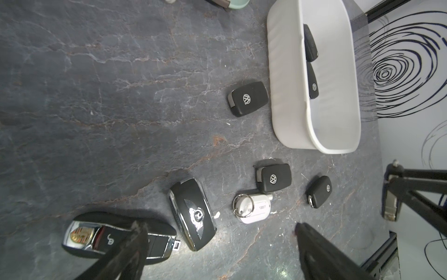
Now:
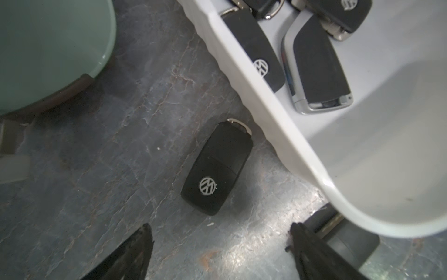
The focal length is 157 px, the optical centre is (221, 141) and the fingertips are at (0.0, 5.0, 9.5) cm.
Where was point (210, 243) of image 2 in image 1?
[223, 132]
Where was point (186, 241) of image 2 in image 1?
[212, 121]
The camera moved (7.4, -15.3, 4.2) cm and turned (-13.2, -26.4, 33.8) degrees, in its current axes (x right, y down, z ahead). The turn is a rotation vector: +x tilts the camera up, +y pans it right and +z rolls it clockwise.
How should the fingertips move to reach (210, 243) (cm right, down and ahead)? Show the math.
In image 1: (223, 132)
Lens distortion: small
Without the rotation = (223, 132) rotated by (13.2, 26.4, -33.8) degrees = (280, 70)
Shift in y = 70 − 243 = -173 px
Pixels from centre = 70 − 141 = -71 px
Depth = (focal length × move down − pixels from centre × move ahead) / shift = (157 × (-15.3) − (-71) × 4.2) / (-173) = (-2402.1 − (-298.2)) / (-173) = -2103.9 / (-173) = 12.2 cm
Right of the camera ≈ -0.9 cm
Down from the camera ≈ 7.4 cm
Offset = (right, down, depth) − fingertips = (-0.9, 7.4, 12.2) − (0.0, 5.0, 9.5) = (-0.9, 2.4, 2.7) cm
Would the fingertips close on that exact spot? no
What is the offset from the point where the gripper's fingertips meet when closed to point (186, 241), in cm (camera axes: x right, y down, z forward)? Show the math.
In image 1: (212, 121)
Lens distortion: small
Without the rotation = (212, 121) rotated by (13.2, 26.4, -33.8) degrees = (262, 68)
Shift in y = 68 − 241 = -173 px
Pixels from centre = 68 − 141 = -73 px
Depth = (focal length × move down − pixels from centre × move ahead) / shift = (157 × (-15.3) − (-73) × 4.2) / (-173) = (-2402.1 − (-306.6)) / (-173) = -2095.5 / (-173) = 12.1 cm
Right of the camera ≈ -2.7 cm
Down from the camera ≈ 7.2 cm
Offset = (right, down, depth) − fingertips = (-2.7, 7.2, 12.1) − (0.0, 5.0, 9.5) = (-2.7, 2.2, 2.6) cm
Would the fingertips close on that exact spot? no
